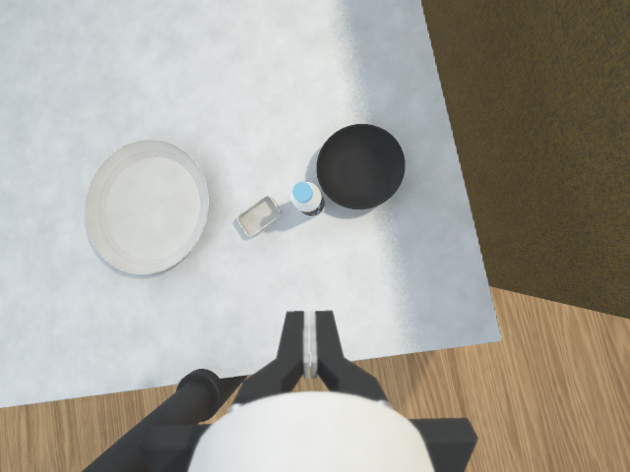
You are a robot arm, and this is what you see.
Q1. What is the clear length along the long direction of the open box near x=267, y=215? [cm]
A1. 7.5 centimetres

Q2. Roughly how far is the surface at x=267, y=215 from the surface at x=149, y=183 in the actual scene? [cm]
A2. 26.4 centimetres

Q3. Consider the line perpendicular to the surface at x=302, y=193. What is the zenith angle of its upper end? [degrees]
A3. 0°

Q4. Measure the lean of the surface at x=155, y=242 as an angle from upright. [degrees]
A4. 90°

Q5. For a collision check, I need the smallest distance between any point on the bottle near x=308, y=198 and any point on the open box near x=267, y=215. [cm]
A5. 3.6 centimetres

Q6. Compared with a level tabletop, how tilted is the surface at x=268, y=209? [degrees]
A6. 0°

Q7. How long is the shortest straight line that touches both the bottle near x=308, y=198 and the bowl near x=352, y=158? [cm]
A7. 0.6 centimetres

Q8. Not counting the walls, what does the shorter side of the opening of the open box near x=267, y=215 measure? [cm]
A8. 4.5 centimetres

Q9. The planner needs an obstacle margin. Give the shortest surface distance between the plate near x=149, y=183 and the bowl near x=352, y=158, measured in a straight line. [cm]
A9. 21.4 centimetres

